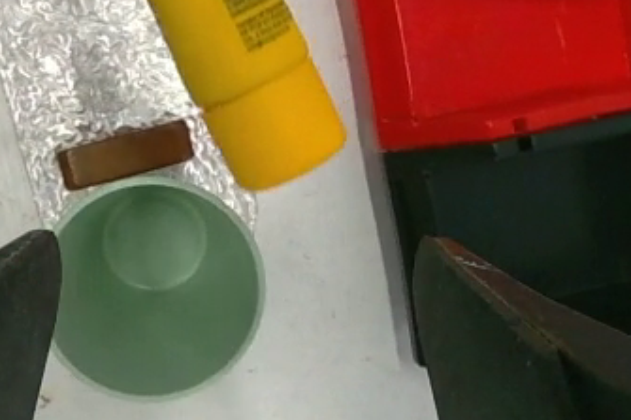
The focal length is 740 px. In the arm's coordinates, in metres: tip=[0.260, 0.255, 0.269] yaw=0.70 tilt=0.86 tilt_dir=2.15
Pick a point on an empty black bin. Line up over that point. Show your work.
Empty black bin: pixel (592, 210)
Going straight down, the gripper lands at: (189, 200)
Error right in the picture ≈ 0.248 m
Error up in the picture ≈ -0.016 m
Picture right, in the arm's axes = (cos(yaw), sin(yaw)) = (cos(0.70), sin(0.70)) = (0.765, 0.644)
Picture up, in the arm's axes = (-sin(yaw), cos(yaw)) = (-0.644, 0.765)
Move = error right × picture right + error up × picture up = 0.248 × (0.765, 0.644) + (-0.016) × (-0.644, 0.765) = (0.200, 0.147) m
Target = tip + move = (0.260, 0.255) + (0.200, 0.147) = (0.460, 0.402) m
Distance to move = √(0.200² + 0.147²) = 0.248 m
Lined up already (within 0.02 m)? 0.248 ≥ 0.02, so no
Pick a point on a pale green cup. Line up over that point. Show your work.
Pale green cup: pixel (155, 287)
Going straight down, the gripper lands at: (189, 200)
Error right in the picture ≈ -0.011 m
Error up in the picture ≈ -0.056 m
Picture right, in the arm's axes = (cos(yaw), sin(yaw)) = (cos(0.70), sin(0.70)) = (0.765, 0.644)
Picture up, in the arm's axes = (-sin(yaw), cos(yaw)) = (-0.644, 0.765)
Move = error right × picture right + error up × picture up = -0.011 × (0.765, 0.644) + (-0.056) × (-0.644, 0.765) = (0.028, -0.050) m
Target = tip + move = (0.260, 0.255) + (0.028, -0.050) = (0.288, 0.205) m
Distance to move = √(0.028² + (-0.050)²) = 0.057 m
Lined up already (within 0.02 m)? 0.057 ≥ 0.02, so no
